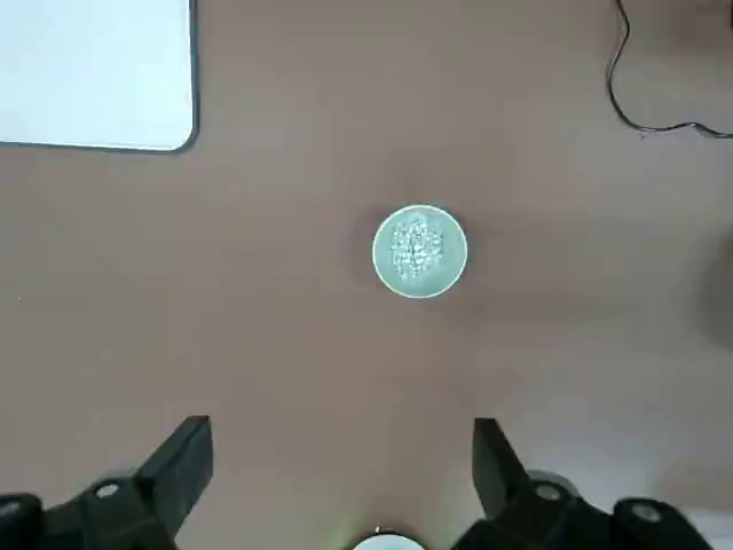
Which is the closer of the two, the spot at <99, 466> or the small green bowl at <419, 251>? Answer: Pretty sure it's the small green bowl at <419, 251>.
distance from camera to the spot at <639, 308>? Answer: 63.1 centimeters from the camera.
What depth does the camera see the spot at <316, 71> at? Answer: That's 57.2 centimeters.
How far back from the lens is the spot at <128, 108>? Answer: Maybe 58.2 centimeters.
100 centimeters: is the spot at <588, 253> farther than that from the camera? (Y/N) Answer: N
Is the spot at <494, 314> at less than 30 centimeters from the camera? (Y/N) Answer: N
